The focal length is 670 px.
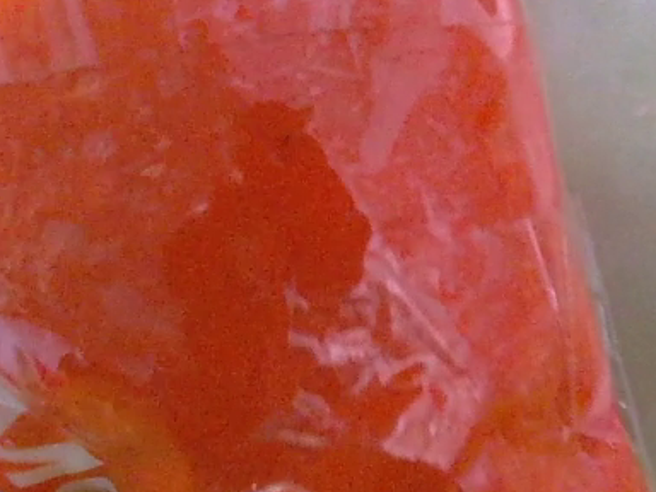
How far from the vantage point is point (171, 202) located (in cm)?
6.9

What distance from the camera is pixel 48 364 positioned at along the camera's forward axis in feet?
0.236

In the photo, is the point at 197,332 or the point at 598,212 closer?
the point at 197,332

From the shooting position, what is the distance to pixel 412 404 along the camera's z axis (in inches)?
2.73

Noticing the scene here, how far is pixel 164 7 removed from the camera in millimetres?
67

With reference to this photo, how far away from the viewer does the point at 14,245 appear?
6.9cm

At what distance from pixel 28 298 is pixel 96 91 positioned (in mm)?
22

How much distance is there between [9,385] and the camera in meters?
0.074

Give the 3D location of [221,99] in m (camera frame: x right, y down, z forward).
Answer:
(-0.011, -0.015, 0.068)

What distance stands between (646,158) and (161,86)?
6.6 cm

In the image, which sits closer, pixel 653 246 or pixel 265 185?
pixel 265 185

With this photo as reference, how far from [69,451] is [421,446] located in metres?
0.040

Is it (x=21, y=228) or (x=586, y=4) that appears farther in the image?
(x=586, y=4)

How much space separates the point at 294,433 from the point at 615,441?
1.44 inches

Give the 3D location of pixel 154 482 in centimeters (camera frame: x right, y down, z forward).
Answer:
(-1.9, 2.6, 7.5)

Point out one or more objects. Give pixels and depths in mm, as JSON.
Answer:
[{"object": "orange bag", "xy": [270, 219], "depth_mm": 69}]

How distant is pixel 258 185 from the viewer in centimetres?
6.9

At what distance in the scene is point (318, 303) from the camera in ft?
0.226
